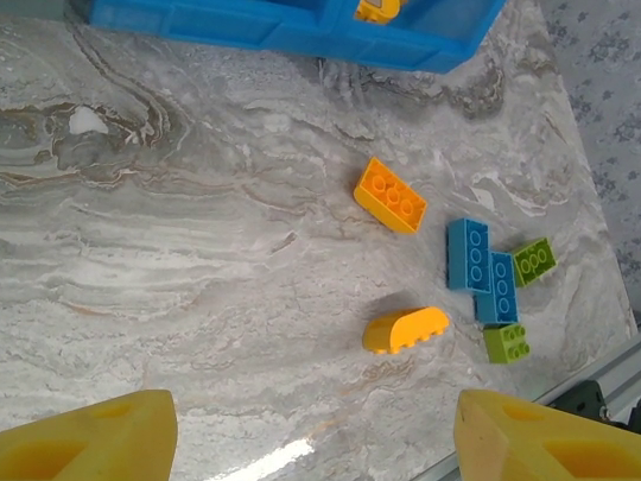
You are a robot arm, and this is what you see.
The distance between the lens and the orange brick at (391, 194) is 378mm.
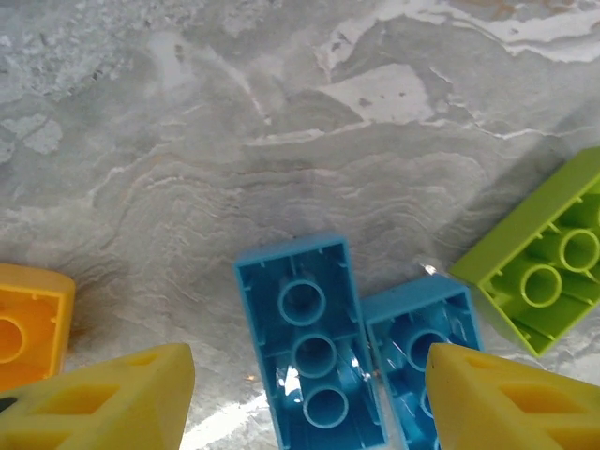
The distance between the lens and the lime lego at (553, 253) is 111mm.
